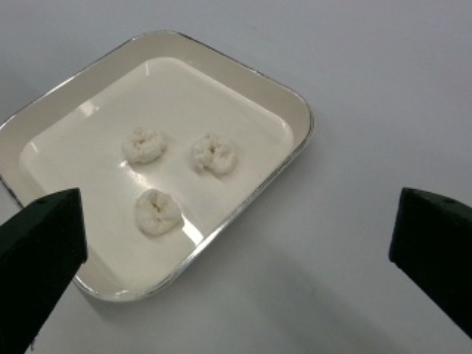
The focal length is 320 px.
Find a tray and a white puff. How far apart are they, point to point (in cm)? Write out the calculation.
Tray: pixel (165, 86), depth ≈ 22.4 cm
White puff: pixel (157, 210), depth ≈ 16.1 cm
Difference across the image ≈ 8.0 cm
Depth difference = 22.4 − 16.1 = 6.3 cm
Total distance = √(difference across the image² + depth difference²) = √(8.0² + 6.3²) = 10.2 cm
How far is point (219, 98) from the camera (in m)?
0.211
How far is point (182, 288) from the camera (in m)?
0.149
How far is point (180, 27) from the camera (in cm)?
26.7
